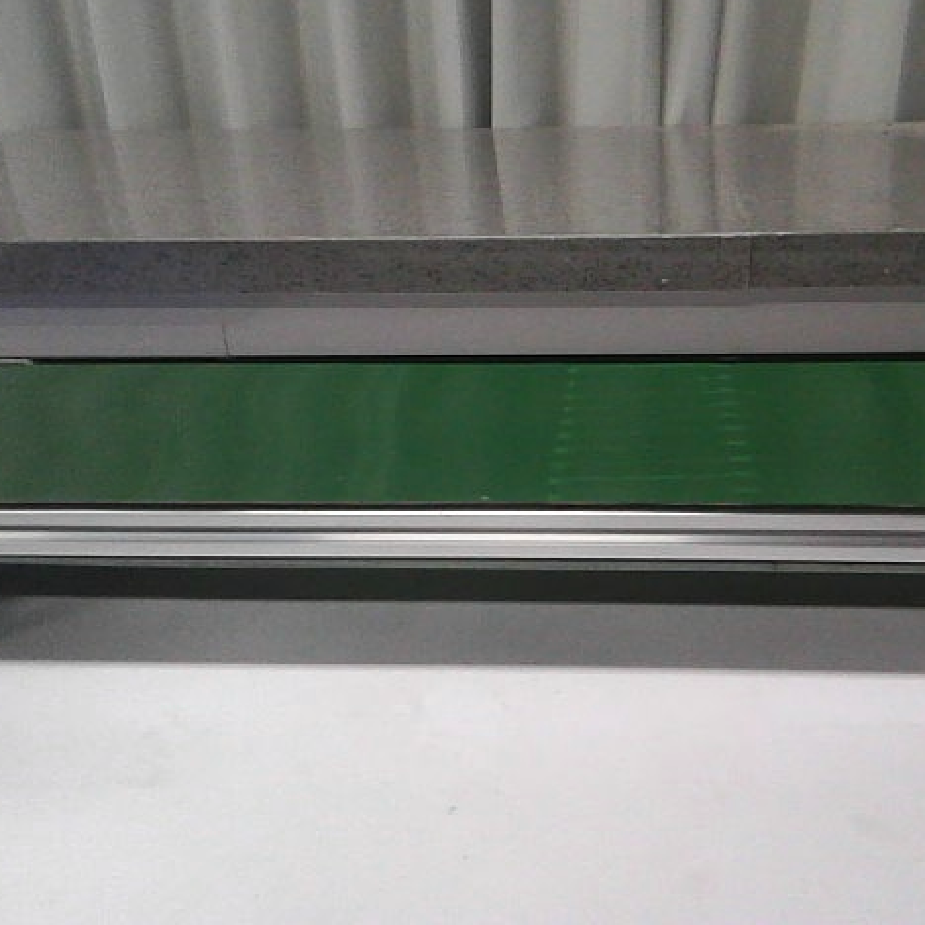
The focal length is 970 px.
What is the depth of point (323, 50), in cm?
126.9
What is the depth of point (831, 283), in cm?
65.9
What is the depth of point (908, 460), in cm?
38.3
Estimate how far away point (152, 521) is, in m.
0.373
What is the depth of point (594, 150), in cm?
123.5
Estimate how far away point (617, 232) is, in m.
0.646
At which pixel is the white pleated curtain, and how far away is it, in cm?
(46, 55), 127.0 cm
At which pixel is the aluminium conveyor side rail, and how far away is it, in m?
(466, 537), 0.367 m
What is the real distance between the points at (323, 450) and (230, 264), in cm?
32.3
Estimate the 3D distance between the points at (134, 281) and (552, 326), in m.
0.292
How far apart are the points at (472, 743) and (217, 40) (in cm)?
117.8
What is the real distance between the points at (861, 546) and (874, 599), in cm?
6.7
